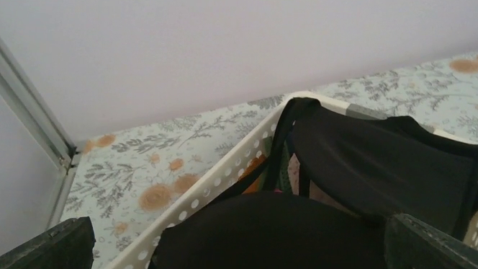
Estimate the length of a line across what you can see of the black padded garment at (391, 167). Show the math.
Physical size ≈ 13.0 cm
Endpoints: (294, 144), (477, 188)
Apparent size = √((477 − 294)² + (188 − 144)²) = 188 px
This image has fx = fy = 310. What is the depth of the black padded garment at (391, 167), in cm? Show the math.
Distance = focal length × physical size ÷ apparent size = 310 × 13.0 ÷ 188 = 21.4 cm
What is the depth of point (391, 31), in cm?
46.1
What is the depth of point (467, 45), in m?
0.502
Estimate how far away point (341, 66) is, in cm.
49.0
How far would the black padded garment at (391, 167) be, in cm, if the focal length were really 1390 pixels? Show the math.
Distance = focal length × physical size ÷ apparent size = 1390 × 13.0 ÷ 188 = 96.1 cm
